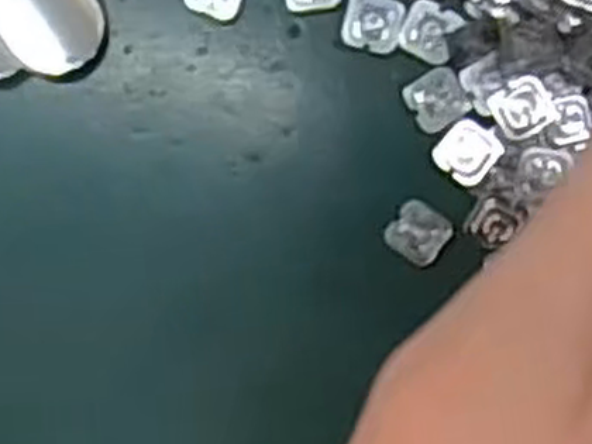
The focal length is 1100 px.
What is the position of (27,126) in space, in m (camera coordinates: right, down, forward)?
(-0.051, -0.018, 0.208)

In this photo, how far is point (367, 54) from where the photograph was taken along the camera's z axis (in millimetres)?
205

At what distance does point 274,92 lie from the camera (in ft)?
0.682

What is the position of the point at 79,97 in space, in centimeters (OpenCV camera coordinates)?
(-4.1, -2.3, 20.8)

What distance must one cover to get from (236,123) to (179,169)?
14mm

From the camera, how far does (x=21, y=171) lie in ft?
0.686

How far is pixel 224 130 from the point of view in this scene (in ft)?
0.684

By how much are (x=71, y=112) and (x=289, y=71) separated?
4.2 centimetres

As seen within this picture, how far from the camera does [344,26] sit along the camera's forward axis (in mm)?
205

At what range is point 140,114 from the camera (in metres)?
0.209

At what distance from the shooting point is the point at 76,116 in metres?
0.208

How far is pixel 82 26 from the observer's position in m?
0.206

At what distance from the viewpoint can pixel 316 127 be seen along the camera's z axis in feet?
0.682

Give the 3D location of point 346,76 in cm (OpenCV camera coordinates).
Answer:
(0.9, -2.7, 20.6)
